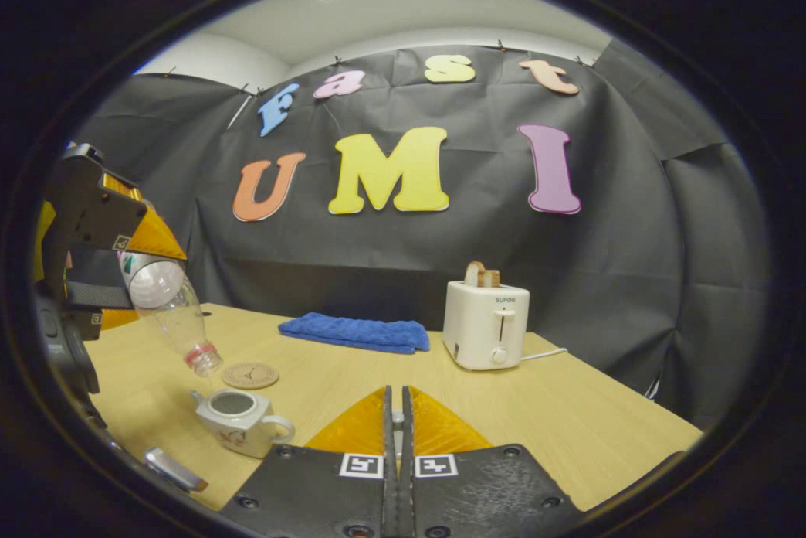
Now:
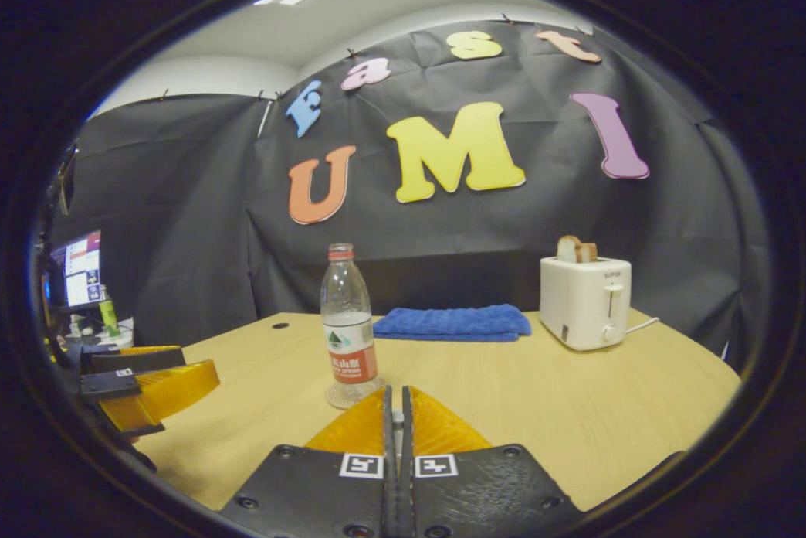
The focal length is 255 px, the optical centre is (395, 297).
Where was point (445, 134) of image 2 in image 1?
[386, 154]
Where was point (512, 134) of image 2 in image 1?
[447, 161]
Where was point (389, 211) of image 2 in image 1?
[319, 220]
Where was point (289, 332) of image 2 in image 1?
[210, 321]
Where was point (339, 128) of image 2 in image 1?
[298, 134]
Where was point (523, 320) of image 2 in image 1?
[424, 336]
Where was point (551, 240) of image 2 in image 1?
[462, 264]
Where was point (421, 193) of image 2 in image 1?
[350, 207]
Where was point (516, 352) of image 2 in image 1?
[409, 364]
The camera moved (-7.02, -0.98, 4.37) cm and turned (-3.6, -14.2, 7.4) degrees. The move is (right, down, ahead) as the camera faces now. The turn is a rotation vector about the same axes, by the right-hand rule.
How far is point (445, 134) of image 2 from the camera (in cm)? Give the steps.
Match in image 1: (386, 154)
Lens distortion: too large to triangulate
Estimated depth ≈ 58.4 cm
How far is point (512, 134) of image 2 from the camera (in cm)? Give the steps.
Match in image 1: (447, 161)
Lens distortion: too large to triangulate
Estimated depth ≈ 49.6 cm
